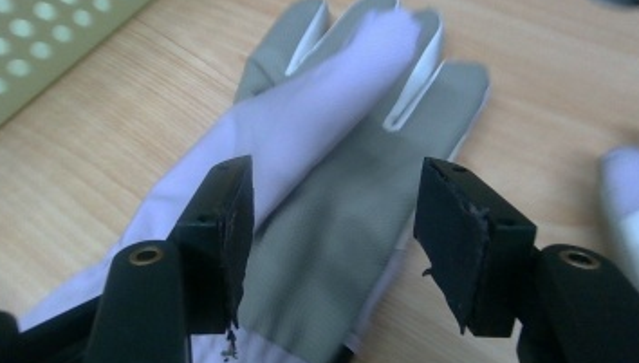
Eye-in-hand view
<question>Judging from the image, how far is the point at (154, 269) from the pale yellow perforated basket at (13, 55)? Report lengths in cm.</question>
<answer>~20.3 cm</answer>
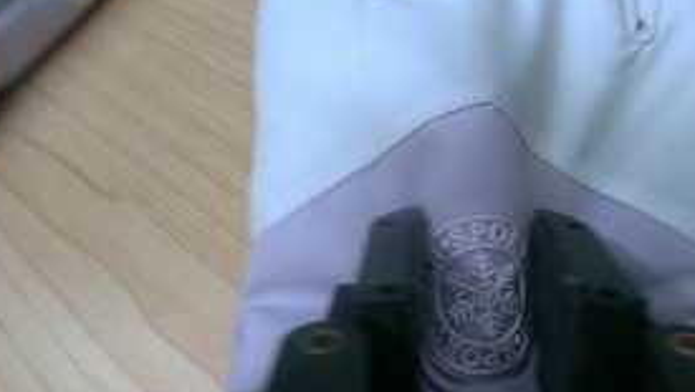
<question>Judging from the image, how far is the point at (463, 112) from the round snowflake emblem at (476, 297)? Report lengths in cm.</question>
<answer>~3.1 cm</answer>
